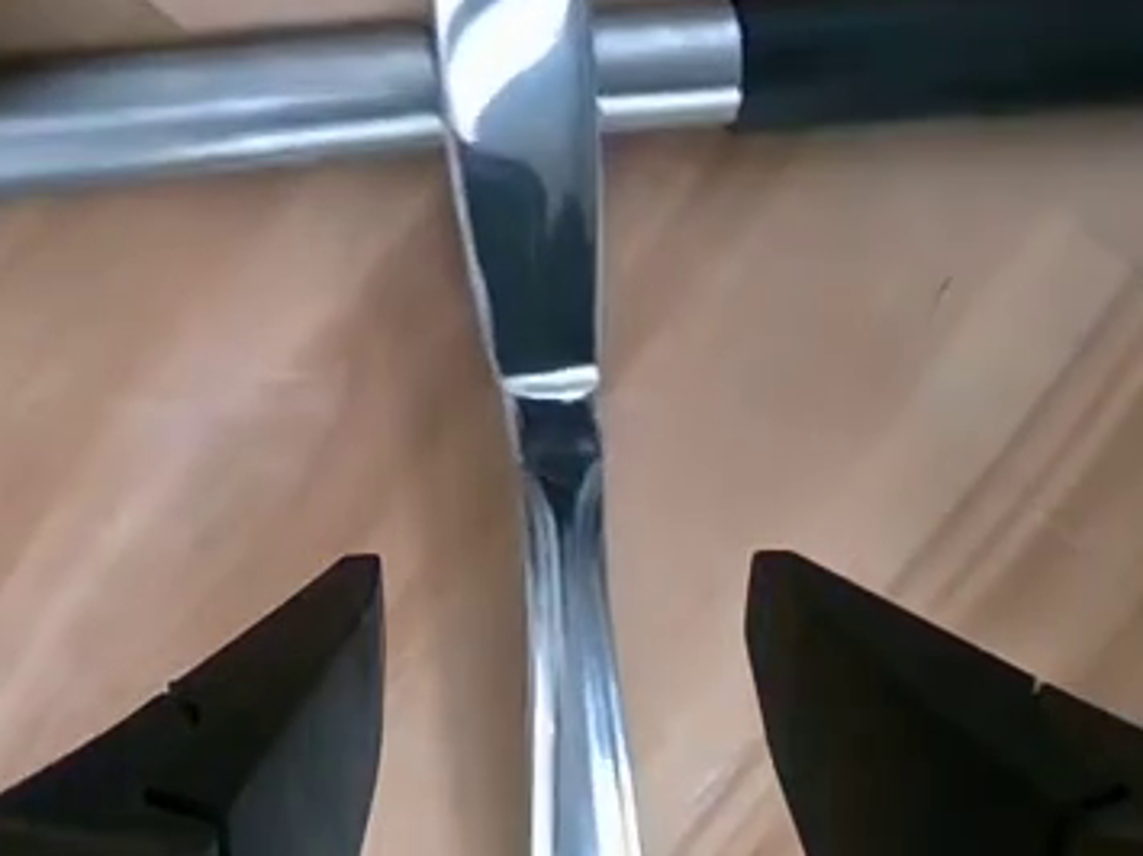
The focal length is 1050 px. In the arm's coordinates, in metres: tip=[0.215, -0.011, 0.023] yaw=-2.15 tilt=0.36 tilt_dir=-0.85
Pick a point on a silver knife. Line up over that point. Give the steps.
Silver knife: at (529, 316)
Spot straight below the gripper: (539, 545)
Gap right in the picture ≈ -0.003 m
Gap up in the picture ≈ 0.029 m
Picture right, in the arm's axes = (cos(yaw), sin(yaw)) = (cos(-2.15), sin(-2.15)) = (-0.547, -0.837)
Picture up, in the arm's axes = (-sin(yaw), cos(yaw)) = (0.837, -0.547)
Move = gap right · picture right + gap up · picture up = -0.003 · (-0.547, -0.837) + 0.029 · (0.837, -0.547) = (0.026, -0.013) m
Target = tip + move = (0.215, -0.011) + (0.026, -0.013) = (0.241, -0.024) m
Length of the move = √(0.026² + (-0.013)²) = 0.029 m
Lined up to begin with (within 0.02 m)? 0.029 ≥ 0.02, so no
